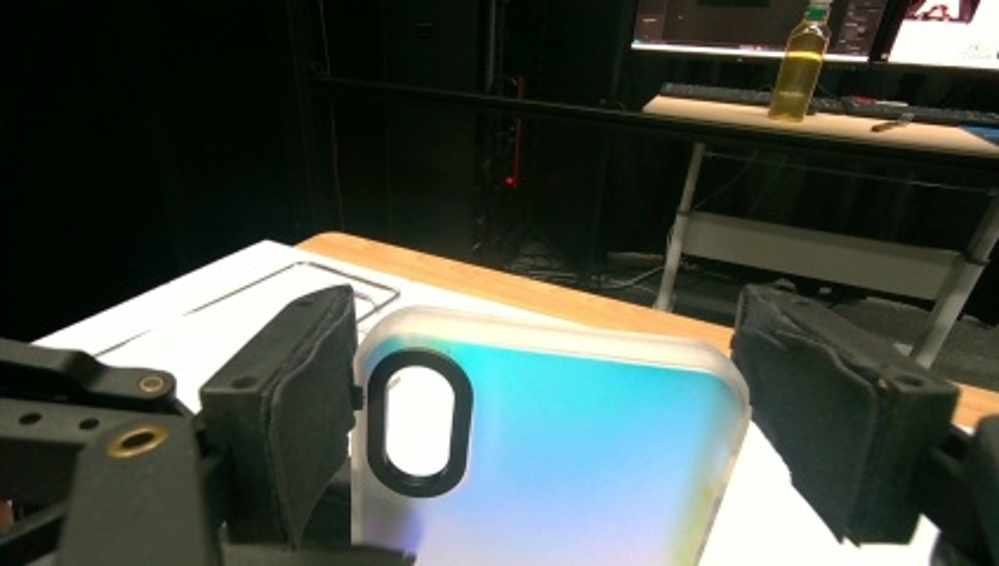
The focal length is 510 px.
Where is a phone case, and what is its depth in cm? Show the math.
Location: (594, 418)
Opposite edges: (358, 428), (730, 472)
Span in the image = √((730 − 358)² + (472 − 428)²) = 375 px
True span ≈ 6.4 cm
Depth = focal length × true span ÷ span in the image = 510 × 6.4 ÷ 375 = 8.7 cm
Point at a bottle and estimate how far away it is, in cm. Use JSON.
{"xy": [809, 34], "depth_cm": 103.5}
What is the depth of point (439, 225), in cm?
165.8
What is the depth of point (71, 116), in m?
0.95
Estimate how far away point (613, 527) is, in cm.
9.3
